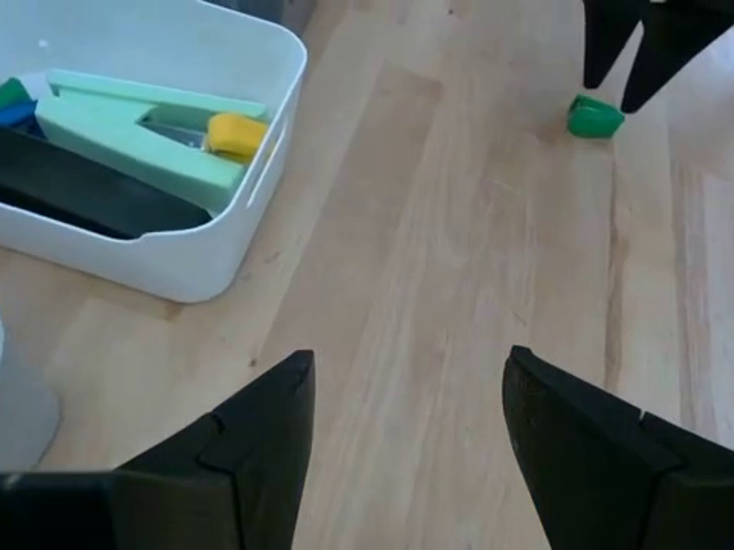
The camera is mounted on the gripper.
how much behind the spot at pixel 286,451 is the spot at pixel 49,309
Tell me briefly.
Roughly 16.4 cm.
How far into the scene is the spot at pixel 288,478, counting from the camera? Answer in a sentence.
The camera is 8.1 cm from the spot at pixel 288,478.
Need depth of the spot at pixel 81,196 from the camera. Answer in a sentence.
The depth is 21.9 cm.
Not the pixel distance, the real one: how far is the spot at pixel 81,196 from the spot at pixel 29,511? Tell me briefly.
Somewhere around 21.6 cm.
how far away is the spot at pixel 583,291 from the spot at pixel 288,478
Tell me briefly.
About 27.3 cm.
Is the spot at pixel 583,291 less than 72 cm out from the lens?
Yes
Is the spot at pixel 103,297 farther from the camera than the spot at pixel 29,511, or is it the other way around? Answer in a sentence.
The spot at pixel 103,297 is farther.
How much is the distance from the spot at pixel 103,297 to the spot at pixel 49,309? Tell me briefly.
roughly 2.5 cm
